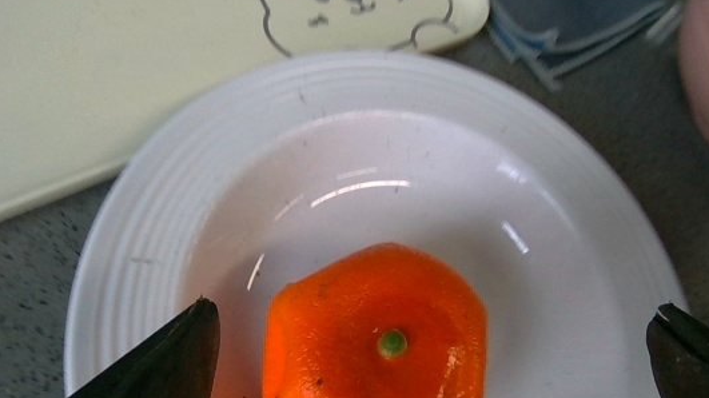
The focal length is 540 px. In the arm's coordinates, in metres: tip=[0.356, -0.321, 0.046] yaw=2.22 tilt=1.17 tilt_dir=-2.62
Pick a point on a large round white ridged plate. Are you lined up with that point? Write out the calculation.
Large round white ridged plate: at (130, 266)
Where the gripper would land if lowered vertically: (362, 387)
Offset right in the image ≈ -0.066 m
Offset up in the image ≈ 0.035 m
Image right, in the arm's axes = (cos(yaw), sin(yaw)) = (cos(2.22), sin(2.22)) = (-0.605, 0.797)
Image up, in the arm's axes = (-sin(yaw), cos(yaw)) = (-0.797, -0.605)
Move = offset right * image right + offset up * image up = -0.066 * (-0.605, 0.797) + 0.035 * (-0.797, -0.605) = (0.012, -0.074) m
Target = tip + move = (0.356, -0.321) + (0.012, -0.074) = (0.368, -0.395) m
Length of the move = sqrt(0.012^2 + (-0.074)^2) = 0.075 m
Lined up (within 0.02 m)? 0.075 >= 0.02, so no
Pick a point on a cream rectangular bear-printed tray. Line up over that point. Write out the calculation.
Cream rectangular bear-printed tray: at (116, 12)
Where the gripper would land if lowered vertically: (362, 387)
Offset right in the image ≈ -0.108 m
Offset up in the image ≈ 0.166 m
Image right, in the arm's axes = (cos(yaw), sin(yaw)) = (cos(2.22), sin(2.22)) = (-0.605, 0.797)
Image up, in the arm's axes = (-sin(yaw), cos(yaw)) = (-0.797, -0.605)
Move = offset right * image right + offset up * image up = -0.108 * (-0.605, 0.797) + 0.166 * (-0.797, -0.605) = (-0.067, -0.187) m
Target = tip + move = (0.356, -0.321) + (-0.067, -0.187) = (0.289, -0.508) m
Length of the move = sqrt((-0.067)^2 + (-0.187)^2) = 0.199 m
Lined up before the move (within 0.02 m)? 0.199 >= 0.02, so no
